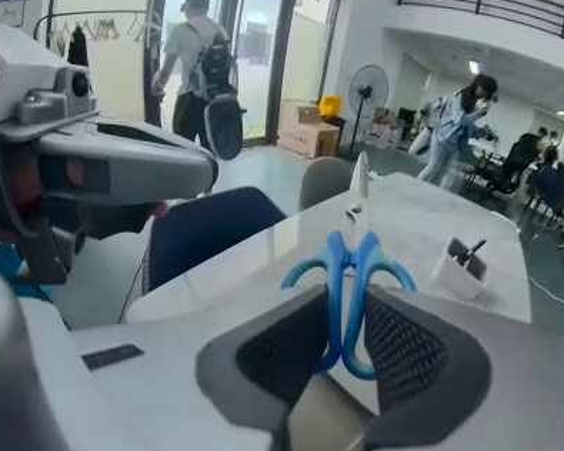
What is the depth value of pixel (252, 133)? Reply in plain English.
2.87 m.

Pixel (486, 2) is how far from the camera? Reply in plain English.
It's about 1.13 m away.

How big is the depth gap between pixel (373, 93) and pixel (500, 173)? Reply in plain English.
Something like 0.80 m.

